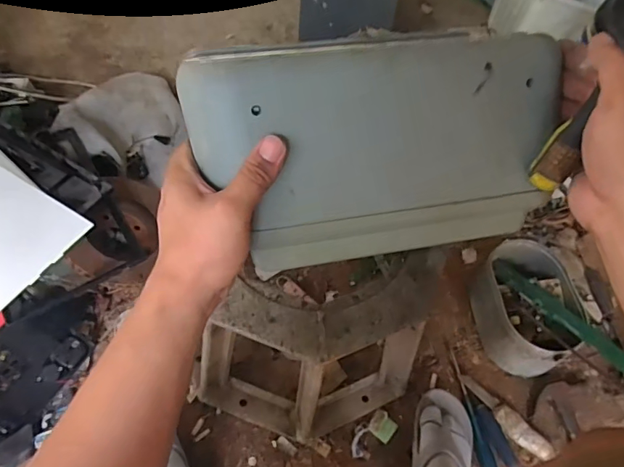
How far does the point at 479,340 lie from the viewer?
0.973m

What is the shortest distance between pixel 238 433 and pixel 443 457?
0.368m

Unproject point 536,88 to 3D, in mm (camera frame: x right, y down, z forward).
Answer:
(161, -104, 332)

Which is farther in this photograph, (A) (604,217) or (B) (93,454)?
(A) (604,217)

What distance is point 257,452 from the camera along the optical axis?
0.841 m

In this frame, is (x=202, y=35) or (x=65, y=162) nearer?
(x=65, y=162)

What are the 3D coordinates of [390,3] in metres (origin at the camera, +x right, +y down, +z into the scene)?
(0.209, -0.608, 1.229)

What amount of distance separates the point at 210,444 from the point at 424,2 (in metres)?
1.526

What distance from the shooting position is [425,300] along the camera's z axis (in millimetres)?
653

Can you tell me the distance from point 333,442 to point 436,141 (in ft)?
2.287

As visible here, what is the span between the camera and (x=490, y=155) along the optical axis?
1.131 ft

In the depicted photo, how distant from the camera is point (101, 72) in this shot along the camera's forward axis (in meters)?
1.324

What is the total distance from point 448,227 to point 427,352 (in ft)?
2.145

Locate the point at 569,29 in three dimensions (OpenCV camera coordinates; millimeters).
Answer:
(638, -507, 1151)

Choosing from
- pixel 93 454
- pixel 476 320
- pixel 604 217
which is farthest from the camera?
pixel 476 320

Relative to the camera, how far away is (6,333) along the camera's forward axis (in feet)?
2.672

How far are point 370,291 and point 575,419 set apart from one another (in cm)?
56.3

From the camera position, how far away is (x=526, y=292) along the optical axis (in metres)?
0.937

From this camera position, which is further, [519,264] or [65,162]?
[519,264]

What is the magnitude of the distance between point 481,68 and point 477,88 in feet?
0.043

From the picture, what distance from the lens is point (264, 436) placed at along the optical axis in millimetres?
856

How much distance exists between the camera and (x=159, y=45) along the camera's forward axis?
138.5cm

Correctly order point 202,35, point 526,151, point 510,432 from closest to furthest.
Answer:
point 526,151
point 510,432
point 202,35
